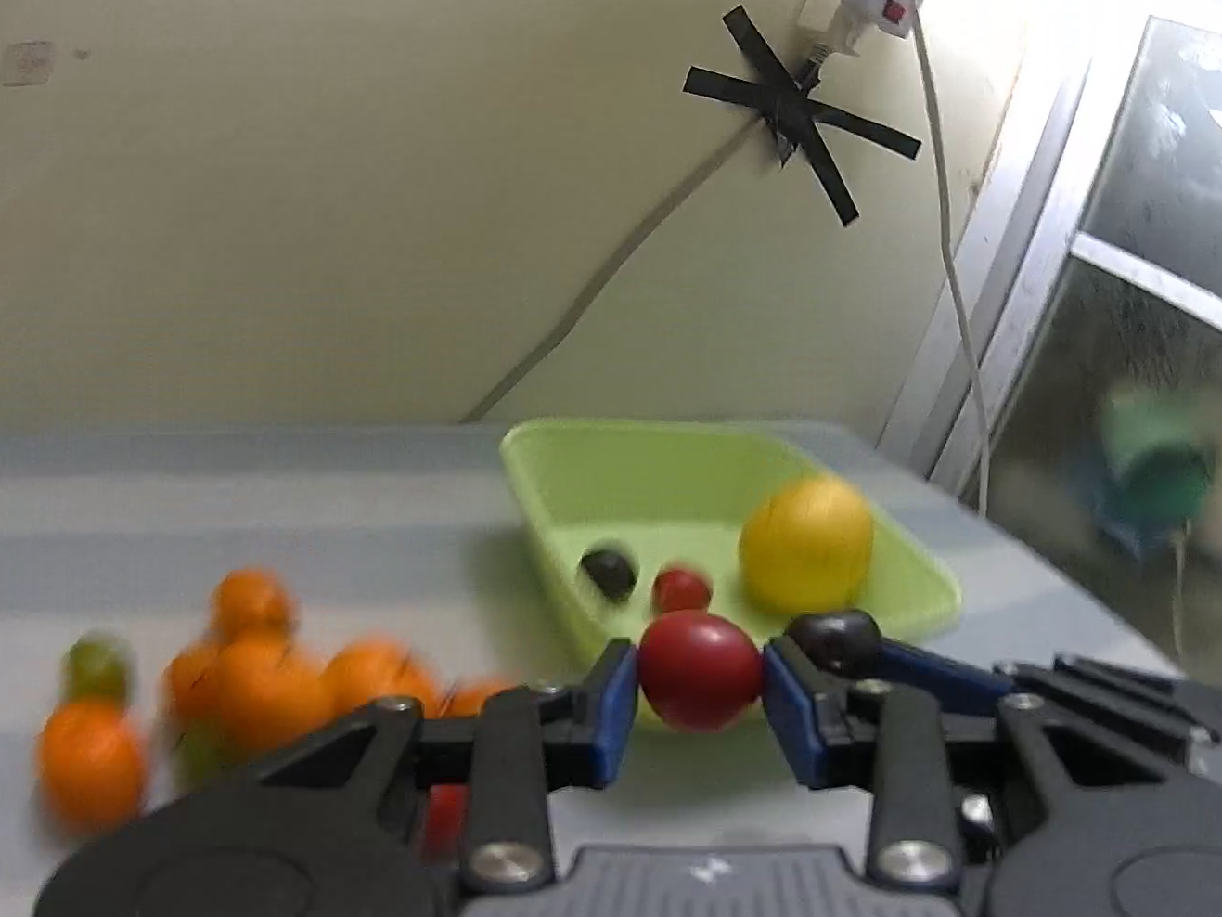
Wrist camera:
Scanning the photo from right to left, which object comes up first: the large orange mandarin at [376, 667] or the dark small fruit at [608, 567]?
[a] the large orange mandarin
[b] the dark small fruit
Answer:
[b]
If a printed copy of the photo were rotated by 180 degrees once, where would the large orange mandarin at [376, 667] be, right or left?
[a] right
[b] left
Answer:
[a]
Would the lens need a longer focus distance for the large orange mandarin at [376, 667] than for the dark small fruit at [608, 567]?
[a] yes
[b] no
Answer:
[b]
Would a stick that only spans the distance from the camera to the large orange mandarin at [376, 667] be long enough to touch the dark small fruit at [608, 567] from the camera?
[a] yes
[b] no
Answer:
[b]
